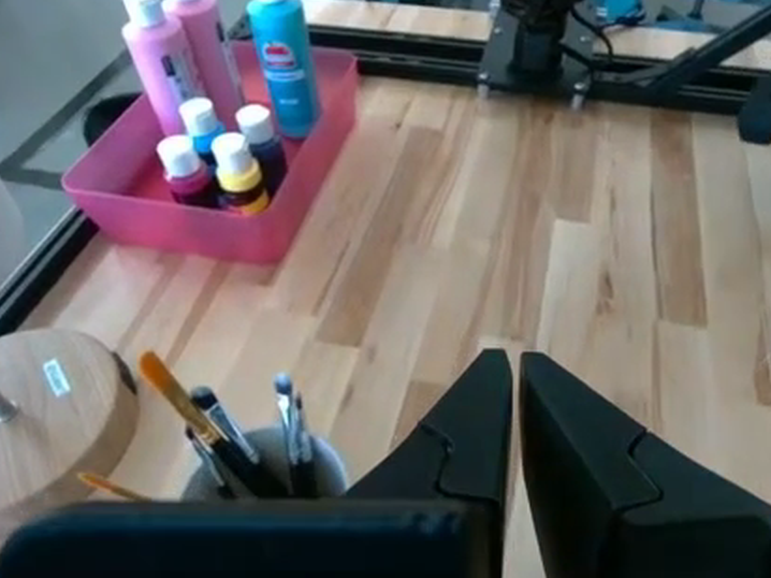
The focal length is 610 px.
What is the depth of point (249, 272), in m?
0.523
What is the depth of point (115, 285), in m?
0.512
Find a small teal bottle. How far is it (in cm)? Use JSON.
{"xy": [274, 10], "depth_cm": 54.3}
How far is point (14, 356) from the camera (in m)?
0.424
